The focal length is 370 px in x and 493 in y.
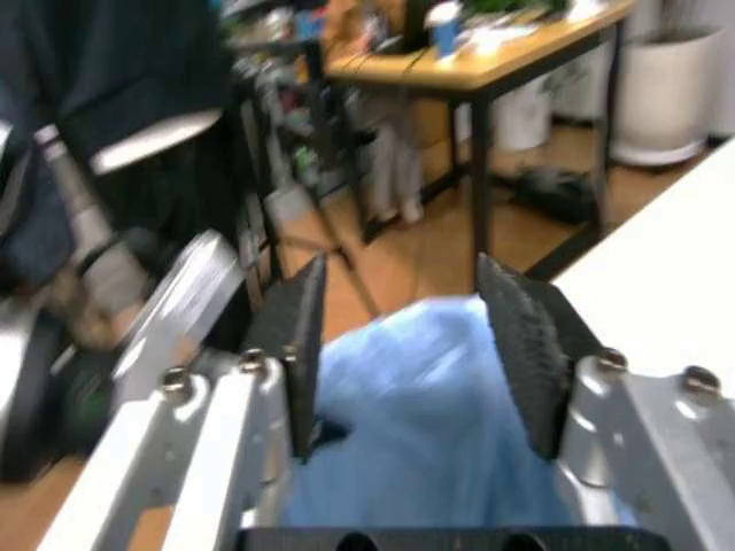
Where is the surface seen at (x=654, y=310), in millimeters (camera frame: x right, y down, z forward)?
(228, 22, 289)

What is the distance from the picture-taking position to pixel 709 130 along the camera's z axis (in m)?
2.022

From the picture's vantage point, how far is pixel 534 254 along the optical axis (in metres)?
1.765

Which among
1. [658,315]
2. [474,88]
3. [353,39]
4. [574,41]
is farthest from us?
[353,39]

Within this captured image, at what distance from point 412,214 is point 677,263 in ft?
6.028

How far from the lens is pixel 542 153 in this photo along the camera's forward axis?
2.507 meters

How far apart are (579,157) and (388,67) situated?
155.9cm

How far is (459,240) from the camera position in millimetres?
1988

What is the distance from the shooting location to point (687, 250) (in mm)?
328

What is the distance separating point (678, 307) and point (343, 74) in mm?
1531

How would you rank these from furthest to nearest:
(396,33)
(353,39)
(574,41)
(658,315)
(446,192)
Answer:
(446,192), (353,39), (396,33), (574,41), (658,315)

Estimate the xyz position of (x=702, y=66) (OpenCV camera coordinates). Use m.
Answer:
(1.741, -0.798, 1.901)

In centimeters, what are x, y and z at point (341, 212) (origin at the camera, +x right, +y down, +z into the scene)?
(-15.4, -30.7, 250.2)

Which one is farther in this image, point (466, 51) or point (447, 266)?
point (447, 266)

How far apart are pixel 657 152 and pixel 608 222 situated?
0.525m

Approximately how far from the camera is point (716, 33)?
1.899 m

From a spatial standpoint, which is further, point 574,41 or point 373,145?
point 373,145

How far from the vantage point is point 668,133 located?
1.953 metres

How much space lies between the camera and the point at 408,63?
4.562 ft

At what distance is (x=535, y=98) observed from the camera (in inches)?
96.56

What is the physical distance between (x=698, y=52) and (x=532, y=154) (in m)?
0.895

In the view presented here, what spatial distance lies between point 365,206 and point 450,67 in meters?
0.944

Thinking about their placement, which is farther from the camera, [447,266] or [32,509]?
[447,266]
